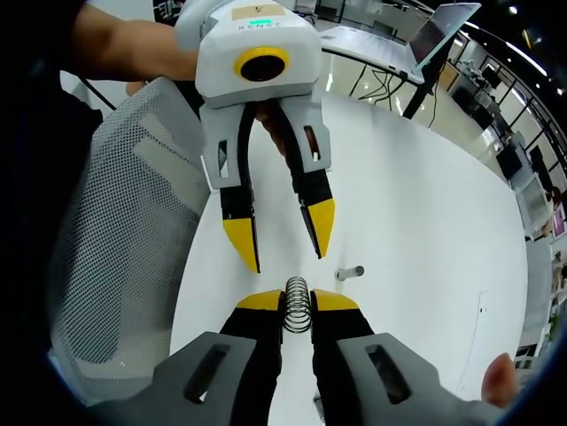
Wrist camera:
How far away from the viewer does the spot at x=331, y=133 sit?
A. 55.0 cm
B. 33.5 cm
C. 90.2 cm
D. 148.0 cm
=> B
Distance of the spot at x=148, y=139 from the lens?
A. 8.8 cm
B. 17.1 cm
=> B
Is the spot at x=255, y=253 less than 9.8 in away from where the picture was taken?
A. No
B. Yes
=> B
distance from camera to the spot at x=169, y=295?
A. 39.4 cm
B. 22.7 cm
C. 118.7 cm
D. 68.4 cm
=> B
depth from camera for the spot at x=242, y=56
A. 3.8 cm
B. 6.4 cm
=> B
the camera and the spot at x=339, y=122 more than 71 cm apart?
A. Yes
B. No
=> B
